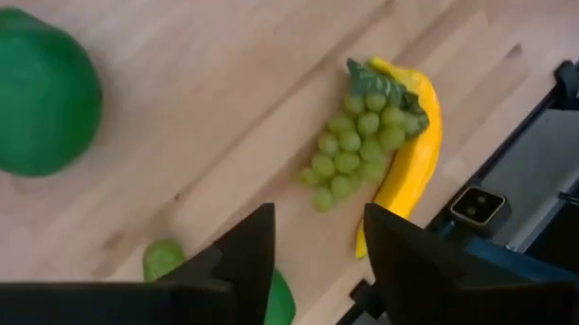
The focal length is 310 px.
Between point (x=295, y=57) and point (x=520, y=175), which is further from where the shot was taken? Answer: My answer is point (x=520, y=175).
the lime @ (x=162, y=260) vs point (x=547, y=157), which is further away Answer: point (x=547, y=157)
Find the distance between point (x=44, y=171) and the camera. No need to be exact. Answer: It's roughly 0.17 meters from the lens.
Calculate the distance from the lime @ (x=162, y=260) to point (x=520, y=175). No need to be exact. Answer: It's about 2.00 meters.
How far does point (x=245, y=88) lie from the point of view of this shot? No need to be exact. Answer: Its depth is about 0.25 meters.
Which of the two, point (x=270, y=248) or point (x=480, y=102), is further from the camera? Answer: It's point (x=480, y=102).
